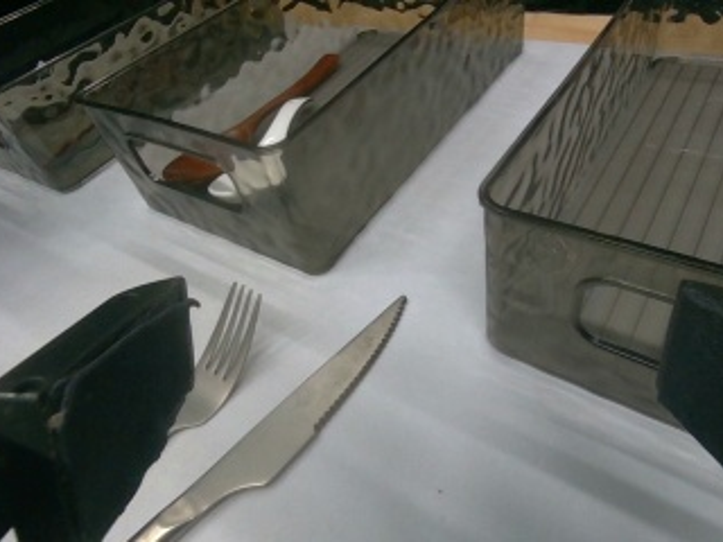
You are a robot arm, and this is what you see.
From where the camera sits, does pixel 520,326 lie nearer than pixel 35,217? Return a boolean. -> True
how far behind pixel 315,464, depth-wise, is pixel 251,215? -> 2.2 inches
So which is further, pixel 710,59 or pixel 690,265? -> Pixel 710,59
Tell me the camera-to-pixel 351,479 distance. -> 6.9 inches
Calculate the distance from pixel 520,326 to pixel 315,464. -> 3.6 inches
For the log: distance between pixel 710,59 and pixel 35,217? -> 17.7 inches
